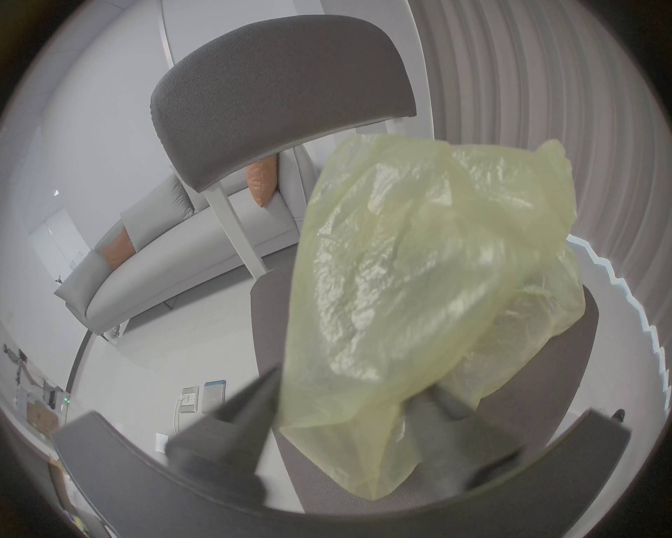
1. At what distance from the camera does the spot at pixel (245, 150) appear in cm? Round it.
That's 19cm.
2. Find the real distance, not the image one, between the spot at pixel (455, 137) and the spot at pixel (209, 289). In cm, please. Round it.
About 234cm.
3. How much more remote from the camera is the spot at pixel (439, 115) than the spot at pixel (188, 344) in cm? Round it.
About 45cm.
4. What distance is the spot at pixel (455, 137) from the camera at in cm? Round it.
I'd say 120cm.
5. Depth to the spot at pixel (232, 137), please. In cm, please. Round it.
17cm or so.
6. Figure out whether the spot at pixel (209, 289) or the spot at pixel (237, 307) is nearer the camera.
The spot at pixel (237, 307) is closer.
